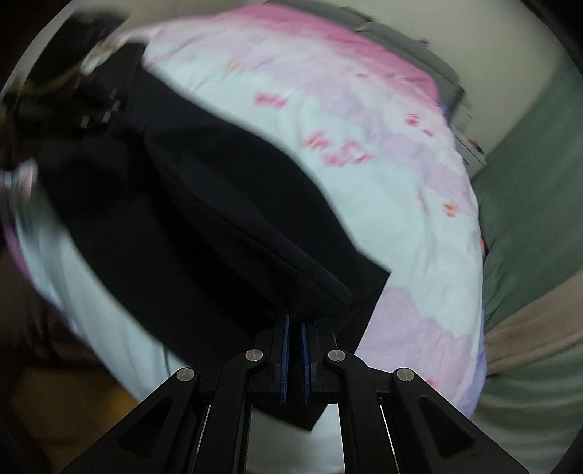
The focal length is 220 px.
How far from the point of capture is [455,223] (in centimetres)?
32.6

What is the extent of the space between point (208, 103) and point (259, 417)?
438 millimetres

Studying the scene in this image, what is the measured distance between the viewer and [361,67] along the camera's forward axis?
24.51 inches

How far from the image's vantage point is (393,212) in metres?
0.270

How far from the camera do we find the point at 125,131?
5.53 inches

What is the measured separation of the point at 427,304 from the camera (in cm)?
22.2

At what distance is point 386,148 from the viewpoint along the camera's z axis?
1.223ft

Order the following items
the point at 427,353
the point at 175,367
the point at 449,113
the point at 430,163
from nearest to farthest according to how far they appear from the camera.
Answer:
the point at 175,367 < the point at 427,353 < the point at 430,163 < the point at 449,113

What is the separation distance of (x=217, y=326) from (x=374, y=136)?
0.420m

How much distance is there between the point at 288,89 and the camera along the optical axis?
383mm

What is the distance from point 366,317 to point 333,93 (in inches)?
18.22

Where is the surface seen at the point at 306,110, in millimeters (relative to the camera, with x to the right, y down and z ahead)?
(23, -261, 359)

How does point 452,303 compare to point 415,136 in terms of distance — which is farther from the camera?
point 415,136

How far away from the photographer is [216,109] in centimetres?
30.0

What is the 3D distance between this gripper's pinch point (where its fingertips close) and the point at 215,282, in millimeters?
74

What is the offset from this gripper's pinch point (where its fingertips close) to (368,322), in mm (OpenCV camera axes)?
(70, 31, 70)

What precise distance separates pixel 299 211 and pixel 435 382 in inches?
9.28

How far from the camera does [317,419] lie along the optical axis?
15.5 centimetres

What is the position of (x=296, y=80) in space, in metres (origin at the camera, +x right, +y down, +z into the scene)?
(0.004, -0.387, 0.403)

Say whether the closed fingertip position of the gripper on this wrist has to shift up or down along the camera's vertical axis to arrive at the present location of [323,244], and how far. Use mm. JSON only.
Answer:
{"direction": "up", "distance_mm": 42}

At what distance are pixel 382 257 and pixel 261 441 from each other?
224mm

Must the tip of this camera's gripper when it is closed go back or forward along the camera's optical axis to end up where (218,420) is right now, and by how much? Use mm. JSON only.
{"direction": "back", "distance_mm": 85}

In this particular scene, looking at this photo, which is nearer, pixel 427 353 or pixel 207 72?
pixel 427 353

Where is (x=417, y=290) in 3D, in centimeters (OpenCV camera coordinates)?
(14.1, 4.5, 22.8)

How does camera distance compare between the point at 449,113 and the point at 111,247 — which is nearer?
the point at 111,247

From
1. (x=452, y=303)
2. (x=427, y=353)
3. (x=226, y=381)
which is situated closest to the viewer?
(x=226, y=381)

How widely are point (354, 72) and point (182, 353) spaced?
0.829 metres
